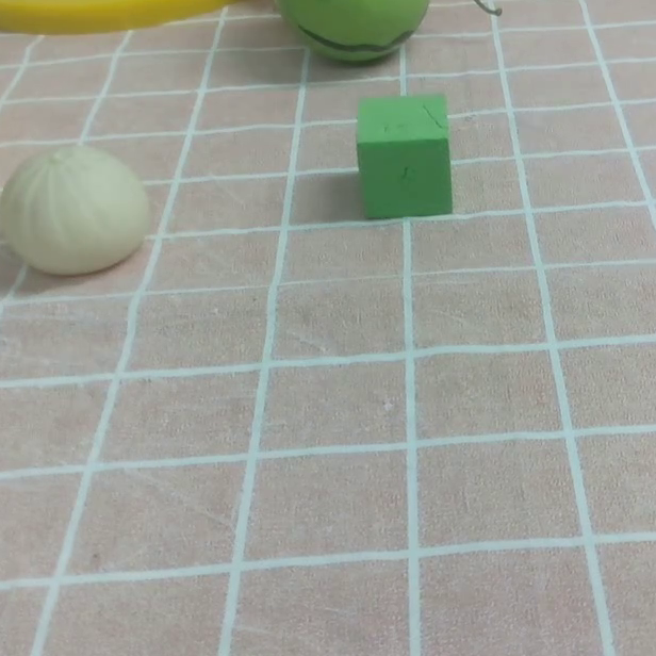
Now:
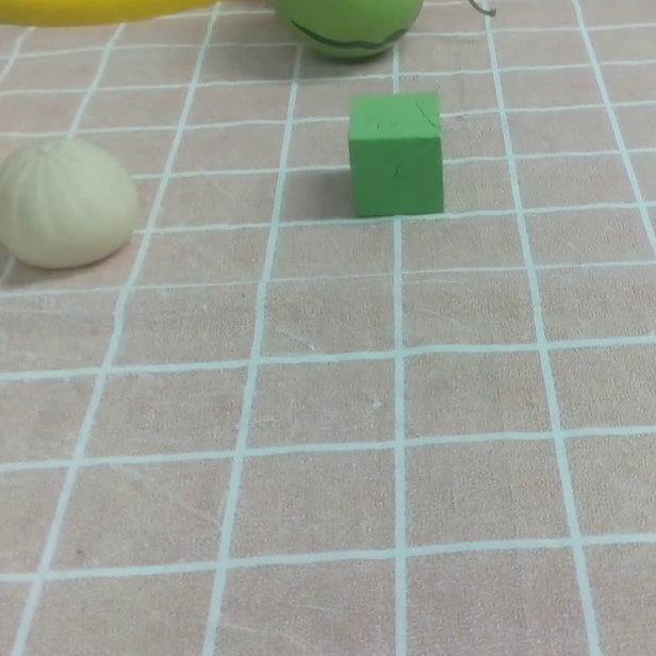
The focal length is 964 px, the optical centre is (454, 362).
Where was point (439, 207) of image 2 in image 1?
[447, 208]
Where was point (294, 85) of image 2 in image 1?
[302, 89]
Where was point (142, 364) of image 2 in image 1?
[155, 369]
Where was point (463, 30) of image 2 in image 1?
[470, 31]
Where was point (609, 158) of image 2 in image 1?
[617, 156]
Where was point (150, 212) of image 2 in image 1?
[161, 218]
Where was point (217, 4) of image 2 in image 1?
[225, 9]
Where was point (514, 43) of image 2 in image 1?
[521, 42]
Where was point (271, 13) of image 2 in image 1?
[277, 17]
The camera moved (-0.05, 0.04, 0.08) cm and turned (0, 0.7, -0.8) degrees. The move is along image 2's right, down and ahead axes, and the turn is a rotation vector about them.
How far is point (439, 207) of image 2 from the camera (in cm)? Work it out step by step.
In image 1: (447, 208)
Lens distortion: small
Corrected for the turn = (447, 208) rotated by (0, -0.7, 0.8) degrees = (437, 208)
Disparity in x = 437 - 439 = -2 px, too small to triangulate
Depth ≈ 38.3 cm
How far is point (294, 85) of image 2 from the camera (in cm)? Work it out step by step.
In image 1: (302, 89)
Lens distortion: small
Corrected for the turn = (302, 89) rotated by (0, -0.7, 0.8) degrees = (294, 86)
Disparity in y = 86 - 85 = 1 px, too small to triangulate
Depth ≈ 46.2 cm
